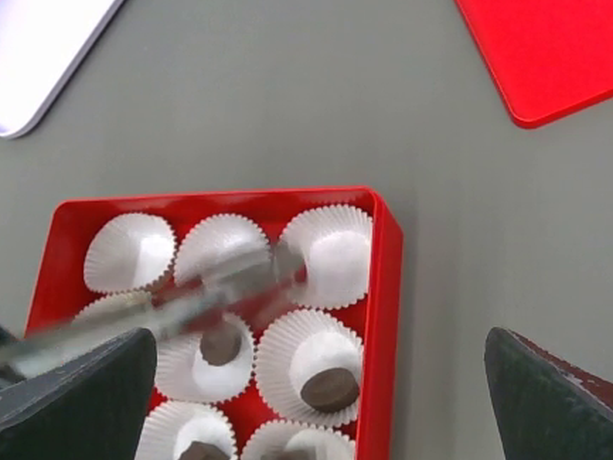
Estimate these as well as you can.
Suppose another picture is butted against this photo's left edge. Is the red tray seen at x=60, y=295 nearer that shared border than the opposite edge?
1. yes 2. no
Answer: 1
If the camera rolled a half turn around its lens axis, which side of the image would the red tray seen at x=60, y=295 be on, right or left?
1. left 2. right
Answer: 2
